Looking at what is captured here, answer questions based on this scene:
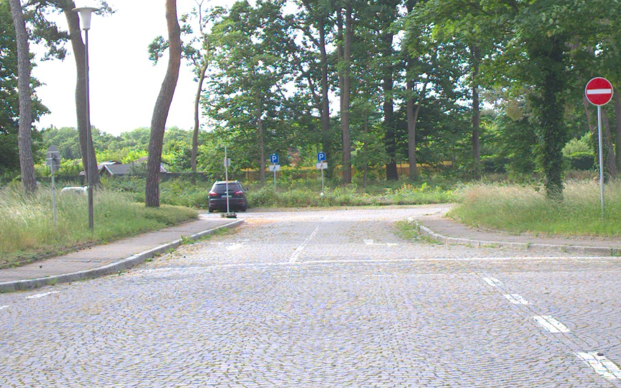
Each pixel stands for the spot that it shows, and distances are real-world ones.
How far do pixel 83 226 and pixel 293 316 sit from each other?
19.0m

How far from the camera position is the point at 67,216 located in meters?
32.9

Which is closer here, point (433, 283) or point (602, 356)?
point (602, 356)

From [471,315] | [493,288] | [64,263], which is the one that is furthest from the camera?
[64,263]

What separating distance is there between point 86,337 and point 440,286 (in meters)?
6.57

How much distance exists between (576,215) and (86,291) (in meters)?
15.3

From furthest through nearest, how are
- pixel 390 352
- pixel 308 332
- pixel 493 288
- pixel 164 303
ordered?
pixel 493 288, pixel 164 303, pixel 308 332, pixel 390 352

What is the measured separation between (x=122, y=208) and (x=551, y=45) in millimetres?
12725

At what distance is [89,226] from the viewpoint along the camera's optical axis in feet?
113

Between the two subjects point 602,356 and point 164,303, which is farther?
point 164,303

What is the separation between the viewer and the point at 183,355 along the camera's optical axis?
12.4m

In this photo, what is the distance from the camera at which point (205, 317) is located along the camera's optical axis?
51.3 ft

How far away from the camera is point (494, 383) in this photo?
10.3m

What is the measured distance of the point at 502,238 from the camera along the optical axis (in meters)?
32.5

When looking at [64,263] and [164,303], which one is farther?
[64,263]

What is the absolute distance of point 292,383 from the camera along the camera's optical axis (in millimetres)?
10526

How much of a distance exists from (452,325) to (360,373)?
3.45 meters

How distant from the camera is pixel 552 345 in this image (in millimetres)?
12559

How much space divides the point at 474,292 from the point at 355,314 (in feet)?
9.73

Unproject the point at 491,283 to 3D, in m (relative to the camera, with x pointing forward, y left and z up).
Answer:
(19.91, -2.44, -1.20)

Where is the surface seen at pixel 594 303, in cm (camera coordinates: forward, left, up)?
(1646, -318, -121)

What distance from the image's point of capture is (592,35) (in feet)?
125

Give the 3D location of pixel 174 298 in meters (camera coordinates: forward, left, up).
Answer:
(18.23, 1.68, -1.28)
